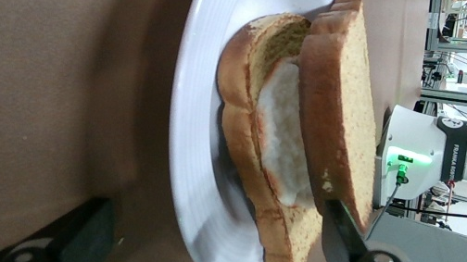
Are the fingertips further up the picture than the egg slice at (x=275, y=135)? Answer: No.
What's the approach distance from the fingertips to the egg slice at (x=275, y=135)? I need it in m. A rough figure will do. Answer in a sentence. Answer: Only counting the approach direction, the egg slice at (x=275, y=135) is forward of the fingertip plane by 0.03 m.
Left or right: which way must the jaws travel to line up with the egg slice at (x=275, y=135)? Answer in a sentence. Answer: From the hand's current position, the egg slice at (x=275, y=135) is to the right.
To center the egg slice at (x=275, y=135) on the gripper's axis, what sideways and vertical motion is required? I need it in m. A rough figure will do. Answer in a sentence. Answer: The sideways and vertical offset from the gripper's axis to the egg slice at (x=275, y=135) is 0.03 m right and 0.03 m up.
